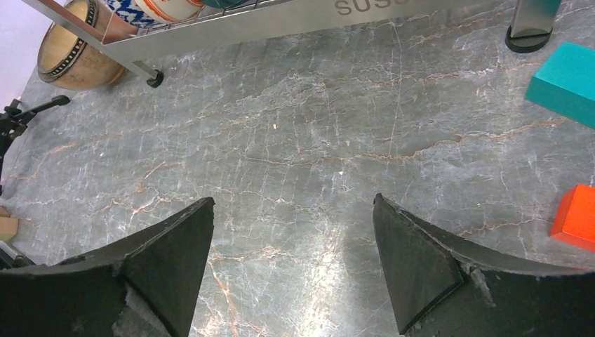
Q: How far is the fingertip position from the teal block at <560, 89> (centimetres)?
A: 15.4cm
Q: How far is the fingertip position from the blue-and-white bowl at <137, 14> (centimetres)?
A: 25.9cm
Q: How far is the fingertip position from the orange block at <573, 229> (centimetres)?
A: 13.2cm
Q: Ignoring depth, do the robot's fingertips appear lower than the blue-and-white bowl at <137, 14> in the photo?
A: yes
